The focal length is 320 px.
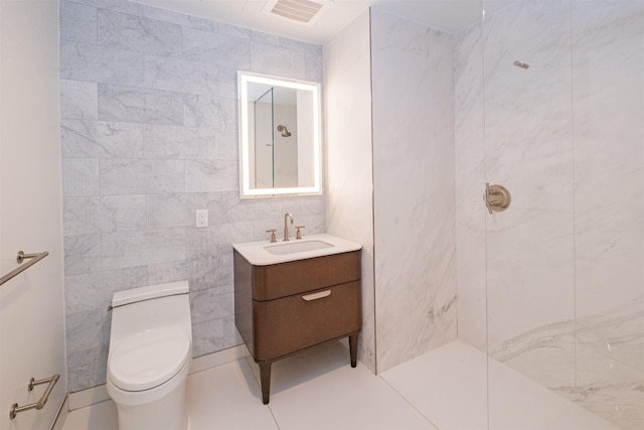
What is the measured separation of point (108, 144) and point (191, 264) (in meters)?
0.86

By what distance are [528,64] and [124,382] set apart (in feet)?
7.89

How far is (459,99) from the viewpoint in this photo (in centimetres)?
233

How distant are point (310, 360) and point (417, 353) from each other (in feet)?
2.48

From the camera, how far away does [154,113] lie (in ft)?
6.36

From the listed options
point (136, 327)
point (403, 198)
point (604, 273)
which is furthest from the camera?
point (403, 198)

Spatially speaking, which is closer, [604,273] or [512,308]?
[604,273]

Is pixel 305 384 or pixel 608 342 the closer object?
pixel 608 342

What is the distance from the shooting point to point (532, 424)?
1.54 m

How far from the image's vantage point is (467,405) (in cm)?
176

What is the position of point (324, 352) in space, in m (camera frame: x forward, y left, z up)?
(2.33, -0.02, -1.02)

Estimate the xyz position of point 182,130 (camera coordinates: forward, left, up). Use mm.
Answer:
(2018, 887, 538)

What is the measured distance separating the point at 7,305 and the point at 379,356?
186 centimetres

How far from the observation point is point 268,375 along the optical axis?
5.92 ft

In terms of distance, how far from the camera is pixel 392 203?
2074mm

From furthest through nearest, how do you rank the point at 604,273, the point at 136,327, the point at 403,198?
the point at 403,198 → the point at 136,327 → the point at 604,273

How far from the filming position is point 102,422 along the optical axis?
1692mm

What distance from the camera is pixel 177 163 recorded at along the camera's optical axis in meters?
2.01

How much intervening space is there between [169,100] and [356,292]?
67.0 inches

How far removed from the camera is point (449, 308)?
2.42 m

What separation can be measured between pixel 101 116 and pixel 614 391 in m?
2.88

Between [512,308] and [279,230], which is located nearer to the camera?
[512,308]

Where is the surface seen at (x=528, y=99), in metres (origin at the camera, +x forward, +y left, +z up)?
(1.62, -1.06, 0.59)
